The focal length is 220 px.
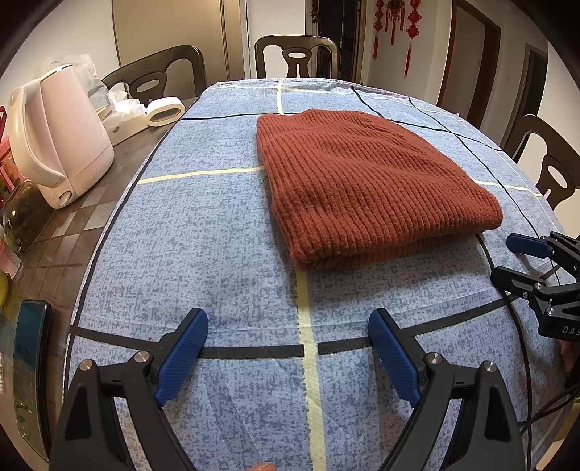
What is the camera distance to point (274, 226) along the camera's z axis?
5.90 inches

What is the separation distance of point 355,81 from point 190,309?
377.4cm

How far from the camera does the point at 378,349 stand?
0.311 ft

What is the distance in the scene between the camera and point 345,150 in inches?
6.19

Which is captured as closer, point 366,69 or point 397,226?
point 397,226

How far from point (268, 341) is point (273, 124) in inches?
7.93

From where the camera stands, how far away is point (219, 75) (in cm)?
75.1

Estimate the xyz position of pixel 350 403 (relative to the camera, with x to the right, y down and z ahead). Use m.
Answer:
(0.031, 0.074, 0.086)

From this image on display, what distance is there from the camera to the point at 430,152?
0.17 m

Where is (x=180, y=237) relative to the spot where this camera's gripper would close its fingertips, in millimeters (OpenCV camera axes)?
(-75, -44, 14)

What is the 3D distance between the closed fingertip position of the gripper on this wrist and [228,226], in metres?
0.07

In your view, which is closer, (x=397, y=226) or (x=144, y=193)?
(x=397, y=226)

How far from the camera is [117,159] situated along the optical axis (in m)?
0.26

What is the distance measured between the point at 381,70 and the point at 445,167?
322.3 centimetres

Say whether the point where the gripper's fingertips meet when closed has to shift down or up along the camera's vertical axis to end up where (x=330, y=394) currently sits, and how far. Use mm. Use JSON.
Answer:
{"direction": "down", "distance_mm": 34}

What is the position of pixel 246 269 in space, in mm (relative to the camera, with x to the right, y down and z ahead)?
(-24, 12, 131)

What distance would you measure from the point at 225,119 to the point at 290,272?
26.4 centimetres

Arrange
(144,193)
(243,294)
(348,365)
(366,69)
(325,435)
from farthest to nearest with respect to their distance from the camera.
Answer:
1. (366,69)
2. (144,193)
3. (243,294)
4. (348,365)
5. (325,435)

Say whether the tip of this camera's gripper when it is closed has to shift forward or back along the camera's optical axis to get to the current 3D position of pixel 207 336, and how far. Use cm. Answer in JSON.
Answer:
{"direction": "back", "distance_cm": 2.4}

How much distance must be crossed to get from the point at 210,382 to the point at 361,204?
0.406ft

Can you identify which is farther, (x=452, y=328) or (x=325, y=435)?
(x=452, y=328)

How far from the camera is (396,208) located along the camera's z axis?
11.5 cm

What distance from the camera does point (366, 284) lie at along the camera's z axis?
12.5cm

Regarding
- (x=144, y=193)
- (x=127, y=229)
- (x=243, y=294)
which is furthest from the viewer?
(x=144, y=193)

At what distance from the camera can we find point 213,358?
99mm

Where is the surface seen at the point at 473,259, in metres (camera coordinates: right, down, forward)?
(0.151, 0.008, 0.134)

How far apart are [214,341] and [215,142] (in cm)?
21.3
